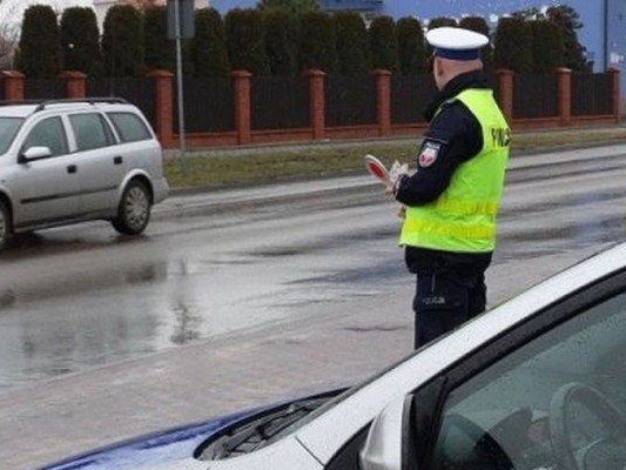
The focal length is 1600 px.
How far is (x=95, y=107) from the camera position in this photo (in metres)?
19.2

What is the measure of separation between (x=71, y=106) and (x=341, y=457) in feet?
54.1

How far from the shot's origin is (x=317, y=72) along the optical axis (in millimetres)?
44627

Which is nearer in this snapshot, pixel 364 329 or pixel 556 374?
pixel 556 374

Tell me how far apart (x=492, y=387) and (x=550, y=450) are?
0.15 metres

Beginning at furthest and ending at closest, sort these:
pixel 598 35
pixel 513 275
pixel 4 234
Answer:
1. pixel 598 35
2. pixel 4 234
3. pixel 513 275

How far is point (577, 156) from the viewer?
3613 centimetres

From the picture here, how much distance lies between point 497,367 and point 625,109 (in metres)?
62.9

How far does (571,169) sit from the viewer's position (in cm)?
3087

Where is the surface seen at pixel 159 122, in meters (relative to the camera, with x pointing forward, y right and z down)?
(39.88, -3.83, -2.79)

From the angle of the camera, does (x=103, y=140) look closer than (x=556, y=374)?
No

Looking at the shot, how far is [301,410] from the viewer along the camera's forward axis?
11.3 ft

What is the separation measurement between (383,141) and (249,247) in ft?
88.9

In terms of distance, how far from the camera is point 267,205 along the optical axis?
23.7 metres

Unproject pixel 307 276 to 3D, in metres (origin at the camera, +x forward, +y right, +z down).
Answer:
(14.35, -0.05, 0.37)

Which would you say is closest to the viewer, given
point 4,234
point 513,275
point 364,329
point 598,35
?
point 364,329

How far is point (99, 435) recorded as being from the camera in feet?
25.4

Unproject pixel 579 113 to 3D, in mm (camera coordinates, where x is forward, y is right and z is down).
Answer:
(54929, 9122, -4159)

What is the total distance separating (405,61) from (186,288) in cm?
3772

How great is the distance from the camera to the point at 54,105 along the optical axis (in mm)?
18717

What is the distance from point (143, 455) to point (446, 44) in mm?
3379

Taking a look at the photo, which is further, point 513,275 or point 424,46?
point 424,46

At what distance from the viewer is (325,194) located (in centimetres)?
2586
